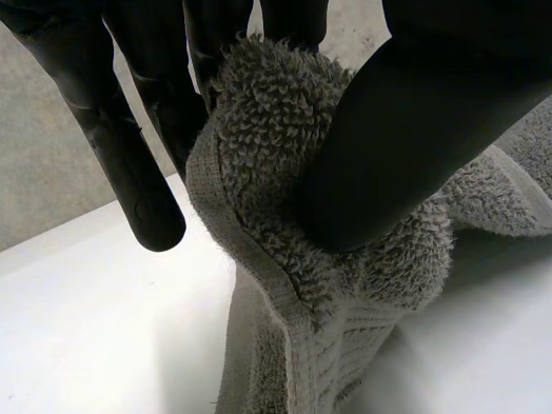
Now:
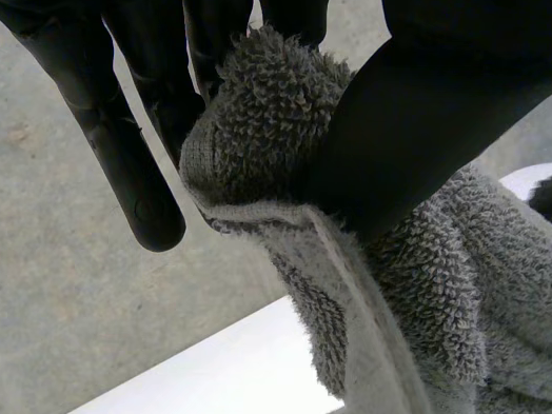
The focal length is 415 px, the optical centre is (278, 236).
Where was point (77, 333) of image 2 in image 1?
[67, 143]
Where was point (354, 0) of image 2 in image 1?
out of view
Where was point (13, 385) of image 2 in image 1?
[6, 190]
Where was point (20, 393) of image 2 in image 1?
[14, 199]
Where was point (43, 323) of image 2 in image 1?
[31, 129]
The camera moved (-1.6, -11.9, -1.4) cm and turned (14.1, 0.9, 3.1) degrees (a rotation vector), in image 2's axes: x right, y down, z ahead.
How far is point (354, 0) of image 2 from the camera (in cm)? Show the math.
In image 1: out of view, so can't triangulate
Depth by eye: about 75.4 cm
